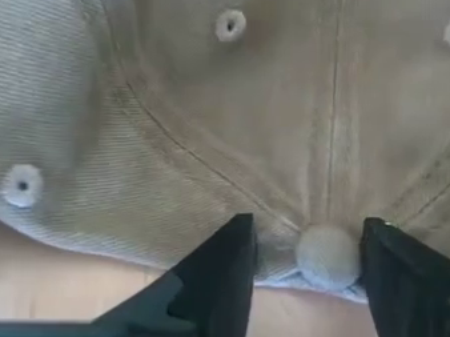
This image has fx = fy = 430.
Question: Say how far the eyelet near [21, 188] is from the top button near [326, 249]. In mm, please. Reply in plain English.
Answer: Roughly 77 mm in a straight line.

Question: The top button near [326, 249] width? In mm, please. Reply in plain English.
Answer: 14 mm

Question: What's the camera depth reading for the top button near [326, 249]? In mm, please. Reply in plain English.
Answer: 100 mm.

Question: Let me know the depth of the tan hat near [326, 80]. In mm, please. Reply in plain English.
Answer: It's 118 mm away.

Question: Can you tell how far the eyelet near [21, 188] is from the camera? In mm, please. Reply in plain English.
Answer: Approximately 108 mm.

